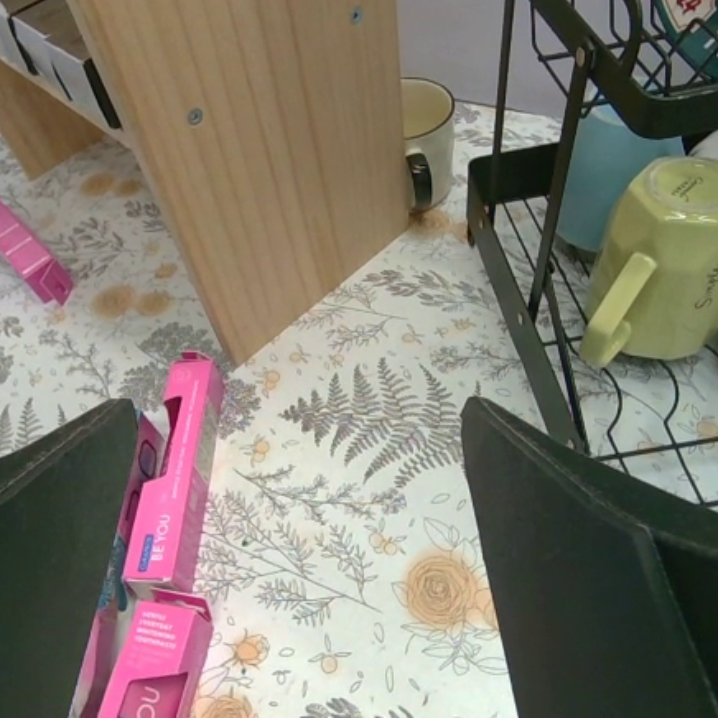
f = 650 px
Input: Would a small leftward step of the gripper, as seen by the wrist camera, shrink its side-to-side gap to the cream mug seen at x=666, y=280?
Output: no
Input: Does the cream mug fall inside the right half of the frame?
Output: yes
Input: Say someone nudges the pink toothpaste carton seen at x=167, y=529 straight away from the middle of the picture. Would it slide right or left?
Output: left
